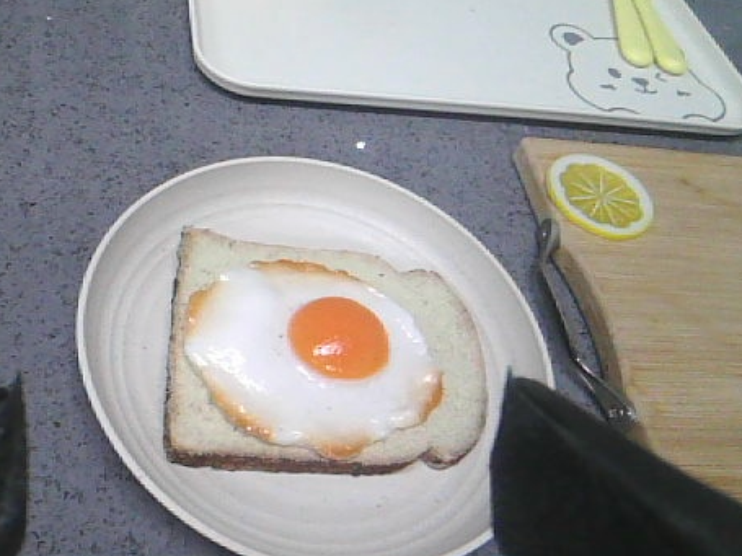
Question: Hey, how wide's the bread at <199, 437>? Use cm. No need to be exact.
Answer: ~13 cm

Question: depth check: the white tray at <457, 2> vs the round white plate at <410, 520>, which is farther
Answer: The white tray

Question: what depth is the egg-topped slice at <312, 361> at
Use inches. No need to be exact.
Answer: ~12 in

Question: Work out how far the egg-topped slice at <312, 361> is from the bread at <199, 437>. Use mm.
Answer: ~54 mm

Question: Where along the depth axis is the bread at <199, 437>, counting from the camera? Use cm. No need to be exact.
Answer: ~29 cm

